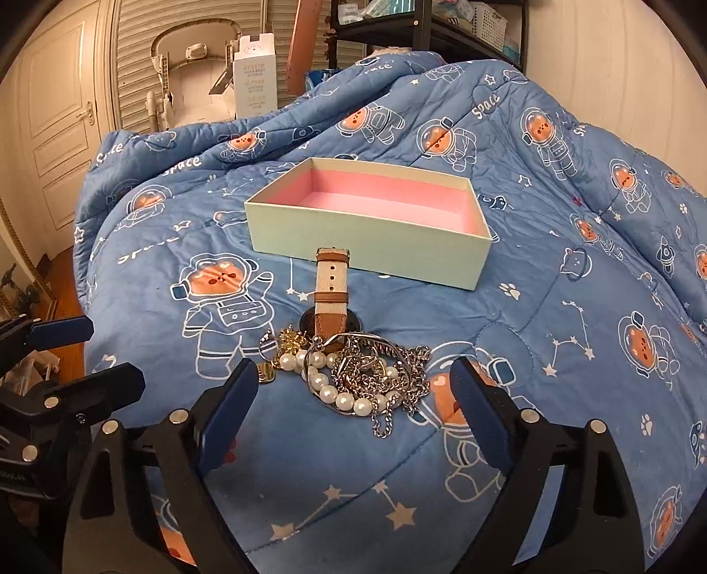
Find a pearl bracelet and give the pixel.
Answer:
(336, 393)

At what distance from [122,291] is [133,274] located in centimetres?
2.3

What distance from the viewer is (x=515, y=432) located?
0.061 metres

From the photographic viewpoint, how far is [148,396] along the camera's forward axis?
0.376 feet

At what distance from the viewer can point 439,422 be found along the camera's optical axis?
0.129 meters

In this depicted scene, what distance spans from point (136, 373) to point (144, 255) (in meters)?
0.185

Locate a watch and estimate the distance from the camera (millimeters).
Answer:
(332, 287), 140 millimeters

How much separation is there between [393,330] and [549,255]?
0.726ft

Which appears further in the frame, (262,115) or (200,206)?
(262,115)

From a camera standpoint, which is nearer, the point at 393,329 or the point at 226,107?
the point at 393,329

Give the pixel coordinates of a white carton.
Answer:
(254, 75)

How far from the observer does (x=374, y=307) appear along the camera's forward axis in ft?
0.615

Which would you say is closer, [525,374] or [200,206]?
[525,374]

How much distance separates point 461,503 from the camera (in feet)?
0.296

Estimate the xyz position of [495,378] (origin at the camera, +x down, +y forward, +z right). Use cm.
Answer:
(6.1, 15.2, 9.2)

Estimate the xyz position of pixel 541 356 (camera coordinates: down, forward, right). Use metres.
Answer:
(0.053, 0.161, 0.140)

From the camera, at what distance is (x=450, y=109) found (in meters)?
0.361

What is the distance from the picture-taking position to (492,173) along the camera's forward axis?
37.6cm

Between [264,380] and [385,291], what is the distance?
0.353ft

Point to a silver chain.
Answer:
(389, 375)

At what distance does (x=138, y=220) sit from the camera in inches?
10.30
